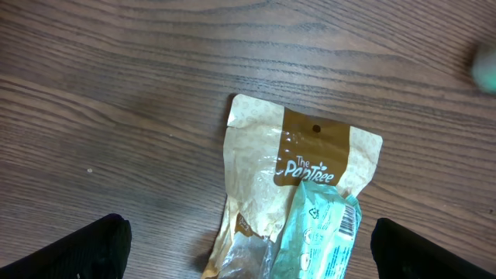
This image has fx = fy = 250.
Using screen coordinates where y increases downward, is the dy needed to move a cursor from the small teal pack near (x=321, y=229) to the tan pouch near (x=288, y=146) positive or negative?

negative

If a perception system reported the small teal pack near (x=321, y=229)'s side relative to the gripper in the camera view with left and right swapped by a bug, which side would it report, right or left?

left

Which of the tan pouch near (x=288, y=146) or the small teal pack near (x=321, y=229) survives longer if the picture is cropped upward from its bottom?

the tan pouch

